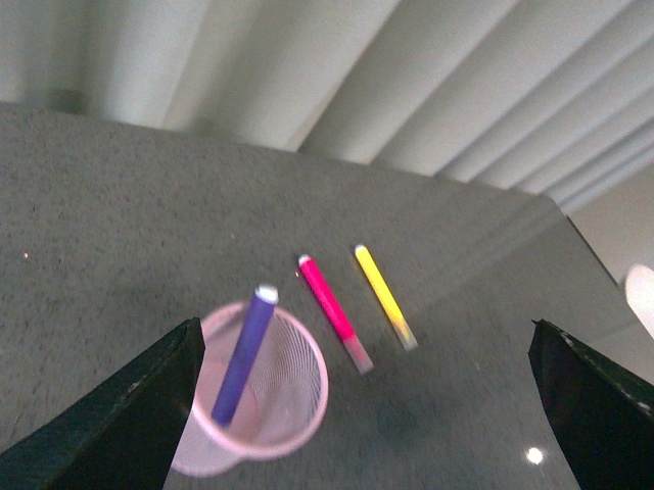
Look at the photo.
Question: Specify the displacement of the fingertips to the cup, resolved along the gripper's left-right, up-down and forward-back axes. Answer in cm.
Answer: The fingertips need to go 6.3 cm left, 19.4 cm down and 13.4 cm forward.

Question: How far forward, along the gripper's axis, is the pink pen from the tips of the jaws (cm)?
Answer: 25.6 cm or so.

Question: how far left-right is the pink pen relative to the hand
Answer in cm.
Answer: Roughly 0.2 cm left for the pink pen.

